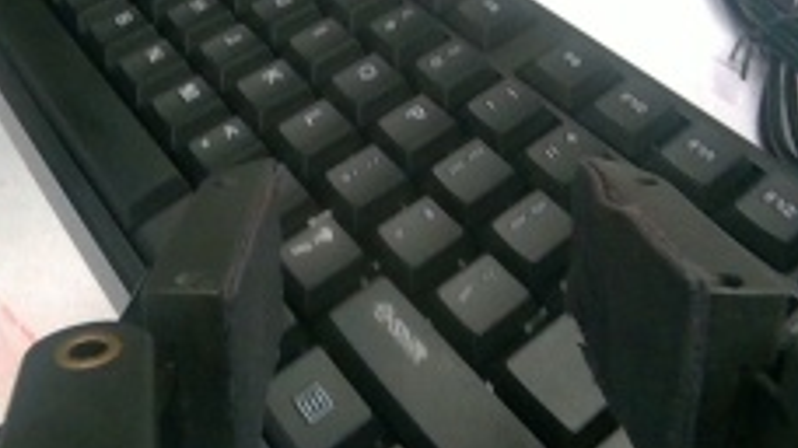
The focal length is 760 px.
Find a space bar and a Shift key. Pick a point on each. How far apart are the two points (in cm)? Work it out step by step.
Space bar: pixel (127, 166), depth ≈ 17.7 cm
Shift key: pixel (467, 439), depth ≈ 13.1 cm
Difference in the image plane ≈ 8.7 cm
Depth difference = 17.7 − 13.1 = 4.6 cm
Total distance = √(difference in the image plane² + depth difference²) = √(8.7² + 4.6²) = 9.8 cm
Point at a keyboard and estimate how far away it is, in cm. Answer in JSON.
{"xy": [218, 15], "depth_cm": 20.8}
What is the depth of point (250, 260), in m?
0.080
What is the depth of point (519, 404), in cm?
13.7
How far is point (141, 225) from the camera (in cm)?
16.7
